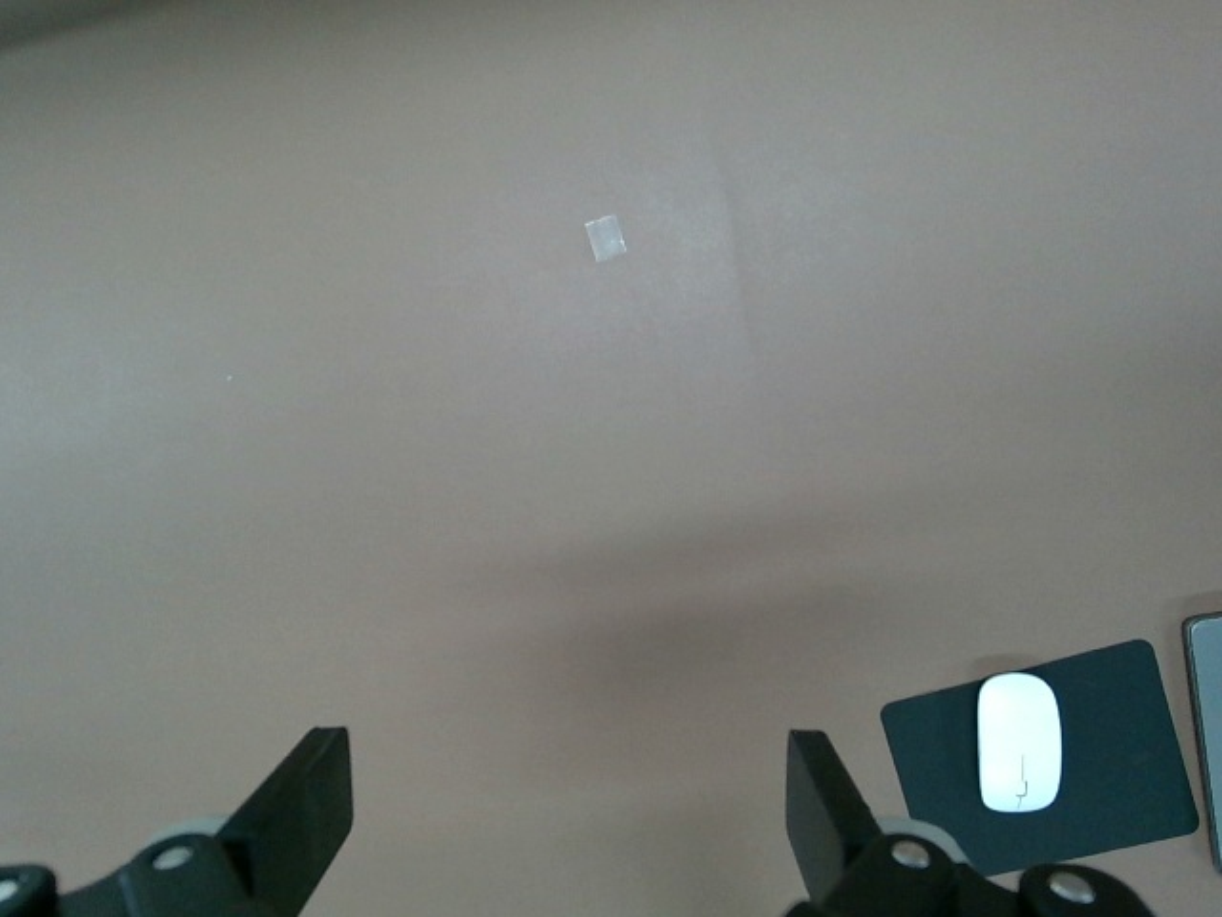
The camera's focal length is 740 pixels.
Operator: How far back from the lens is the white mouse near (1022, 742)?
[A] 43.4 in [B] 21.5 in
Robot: [B]
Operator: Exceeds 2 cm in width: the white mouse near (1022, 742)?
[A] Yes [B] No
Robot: [A]
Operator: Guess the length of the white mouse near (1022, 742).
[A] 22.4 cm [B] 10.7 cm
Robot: [B]
